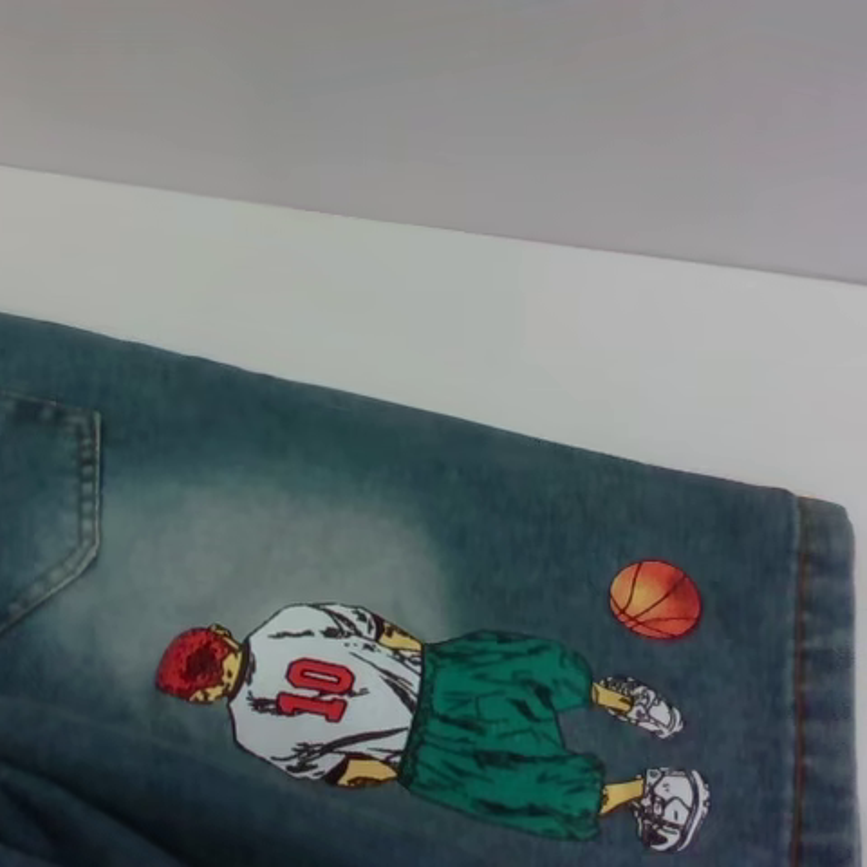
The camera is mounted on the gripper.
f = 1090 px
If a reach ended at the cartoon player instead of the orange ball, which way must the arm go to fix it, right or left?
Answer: right
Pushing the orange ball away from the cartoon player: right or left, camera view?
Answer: right
